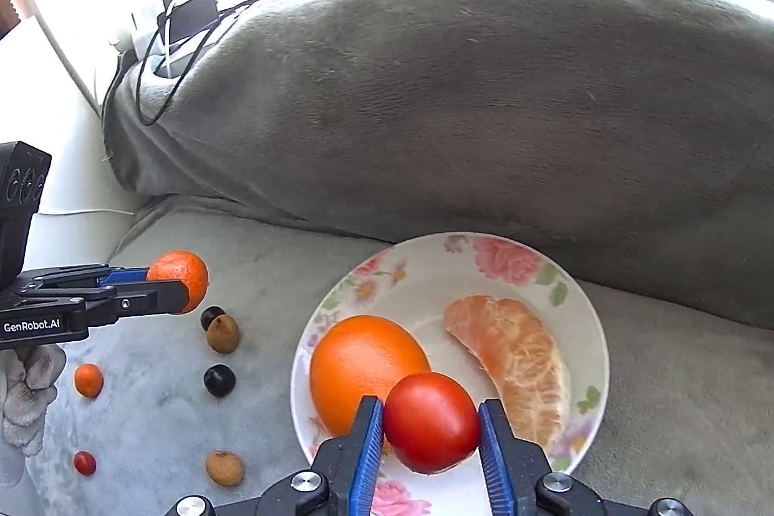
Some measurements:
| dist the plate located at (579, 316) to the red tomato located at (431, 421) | 12.9 centimeters |
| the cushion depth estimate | 18.0 centimeters |
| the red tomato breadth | 2.9 centimeters |
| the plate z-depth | 20.1 centimeters |
